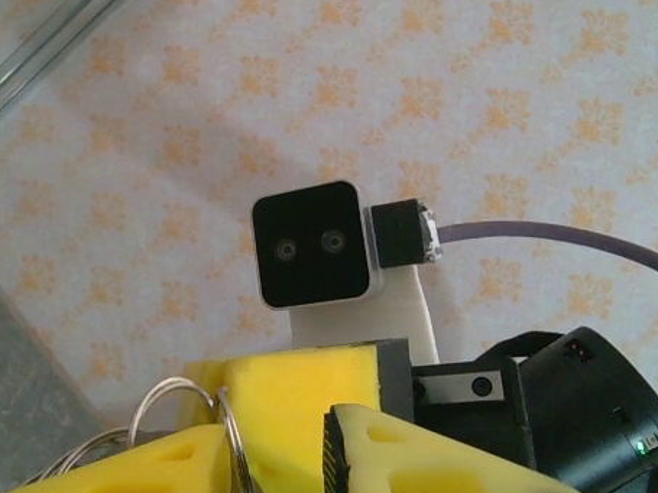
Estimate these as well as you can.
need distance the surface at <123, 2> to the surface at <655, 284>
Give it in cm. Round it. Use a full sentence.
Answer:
Measured point to point, the surface at <123, 2> and the surface at <655, 284> are 68 centimeters apart.
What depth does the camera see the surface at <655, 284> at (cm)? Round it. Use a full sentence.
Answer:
The camera is separated from the surface at <655, 284> by 65 centimeters.
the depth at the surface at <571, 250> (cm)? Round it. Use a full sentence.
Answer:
The camera is separated from the surface at <571, 250> by 65 centimeters.
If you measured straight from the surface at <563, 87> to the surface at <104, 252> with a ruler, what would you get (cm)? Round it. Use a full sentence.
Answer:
A straight line from the surface at <563, 87> to the surface at <104, 252> would be 56 centimeters long.
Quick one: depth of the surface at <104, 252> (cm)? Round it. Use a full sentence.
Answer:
From the viewpoint of this photo, the surface at <104, 252> is 68 centimeters away.
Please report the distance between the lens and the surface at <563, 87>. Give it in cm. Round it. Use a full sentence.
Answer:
From where the picture was taken, the surface at <563, 87> is about 64 centimeters away.
